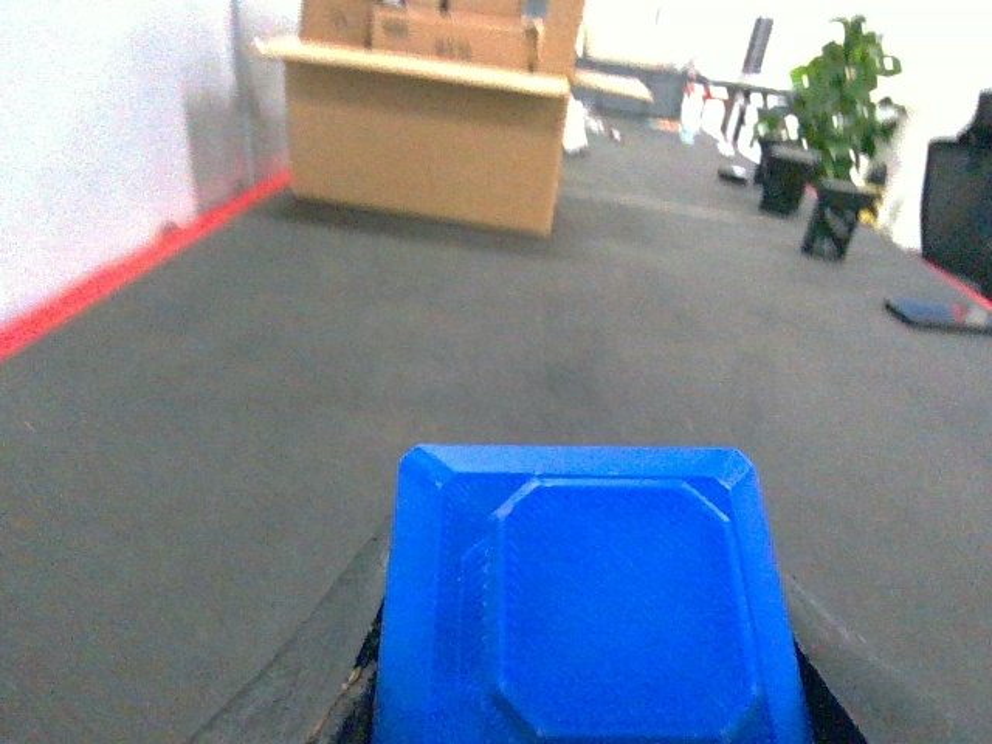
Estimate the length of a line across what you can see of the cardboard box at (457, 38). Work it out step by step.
Actual span ≈ 25.2 cm
Edge pixels: (373, 31), (534, 46)
Apparent span = √((534 − 373)² + (46 − 31)²) = 162 px
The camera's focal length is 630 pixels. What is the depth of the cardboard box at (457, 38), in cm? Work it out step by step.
Distance from the camera = focal length × actual span ÷ apparent span = 630 × 25.2 ÷ 162 = 98.0 cm
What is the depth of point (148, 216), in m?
0.846
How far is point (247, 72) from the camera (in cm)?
105.6
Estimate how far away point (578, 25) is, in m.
1.001
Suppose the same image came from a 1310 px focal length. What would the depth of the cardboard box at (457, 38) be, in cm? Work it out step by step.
Distance from the camera = focal length × actual span ÷ apparent span = 1310 × 25.2 ÷ 162 = 203.8 cm
